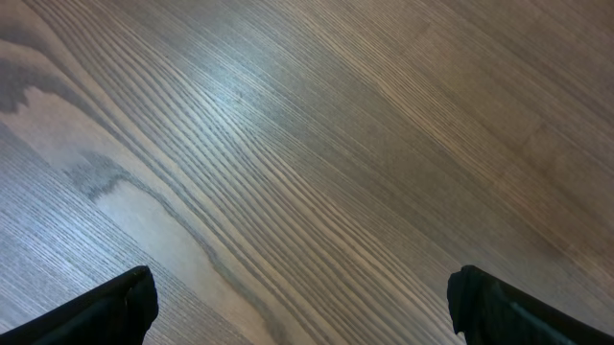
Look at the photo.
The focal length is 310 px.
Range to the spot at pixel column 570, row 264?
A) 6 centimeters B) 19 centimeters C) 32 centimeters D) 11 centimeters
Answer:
C)
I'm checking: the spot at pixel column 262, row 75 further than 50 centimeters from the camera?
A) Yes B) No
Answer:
B)
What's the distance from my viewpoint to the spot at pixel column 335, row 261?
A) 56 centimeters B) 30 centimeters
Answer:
B)
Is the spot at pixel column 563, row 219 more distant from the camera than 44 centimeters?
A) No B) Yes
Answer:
A)
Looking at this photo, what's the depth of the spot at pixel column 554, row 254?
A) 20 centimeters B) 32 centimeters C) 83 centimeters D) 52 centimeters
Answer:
B)
